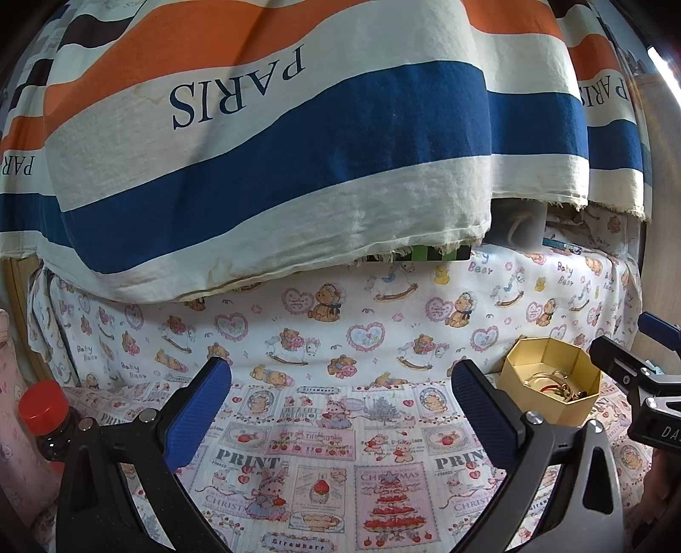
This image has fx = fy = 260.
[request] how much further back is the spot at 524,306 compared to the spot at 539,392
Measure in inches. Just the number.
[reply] 2.9
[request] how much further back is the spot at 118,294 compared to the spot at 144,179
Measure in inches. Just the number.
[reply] 1.4
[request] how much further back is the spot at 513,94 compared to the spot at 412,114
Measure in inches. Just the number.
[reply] 1.7
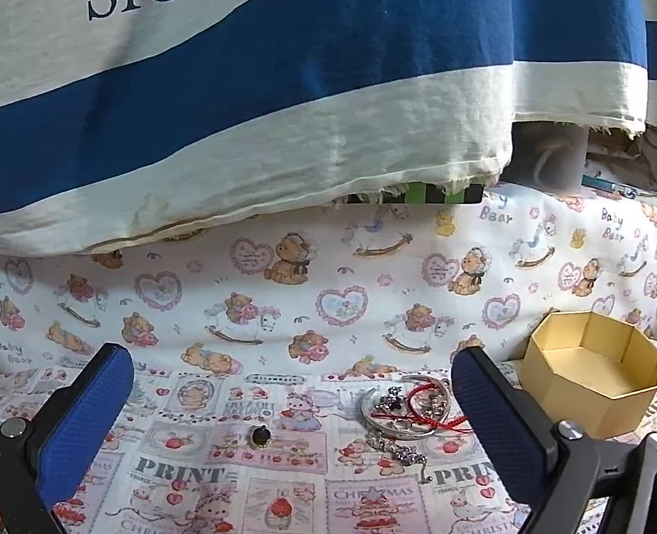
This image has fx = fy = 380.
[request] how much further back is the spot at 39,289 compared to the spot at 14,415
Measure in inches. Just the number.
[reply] 1.8
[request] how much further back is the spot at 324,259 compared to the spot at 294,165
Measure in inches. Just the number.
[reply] 3.6
